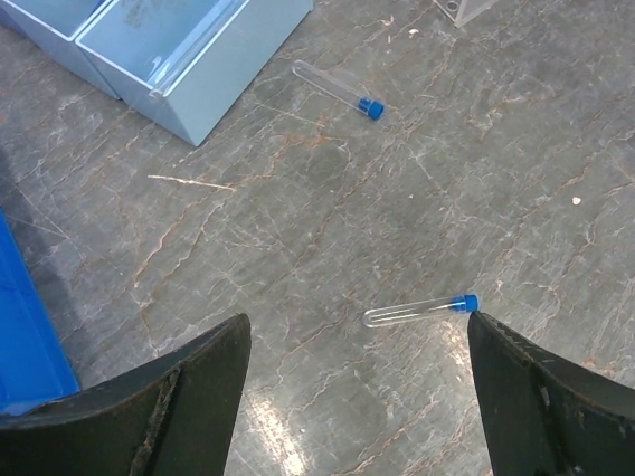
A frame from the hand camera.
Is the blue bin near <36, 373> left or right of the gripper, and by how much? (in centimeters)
Roughly 20.1 centimeters left for the blue bin near <36, 373>.
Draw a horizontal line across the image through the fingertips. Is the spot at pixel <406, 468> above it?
No.
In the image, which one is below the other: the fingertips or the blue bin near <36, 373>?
In the image, the blue bin near <36, 373> is below the fingertips.
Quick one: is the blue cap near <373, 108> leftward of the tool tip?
No.
